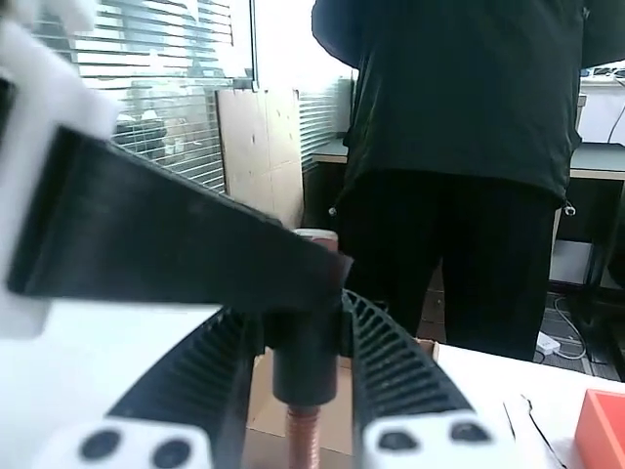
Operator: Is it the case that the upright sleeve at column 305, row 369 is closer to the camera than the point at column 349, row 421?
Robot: yes
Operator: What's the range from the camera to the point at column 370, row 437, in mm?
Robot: Looks like 76 mm.
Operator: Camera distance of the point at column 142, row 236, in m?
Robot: Maybe 0.070 m.
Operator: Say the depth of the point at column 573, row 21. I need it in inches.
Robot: Depth: 28.2 in.
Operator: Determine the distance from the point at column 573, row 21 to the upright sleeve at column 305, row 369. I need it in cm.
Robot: Best guess: 81.6 cm.
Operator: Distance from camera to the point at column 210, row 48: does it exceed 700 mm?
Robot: yes
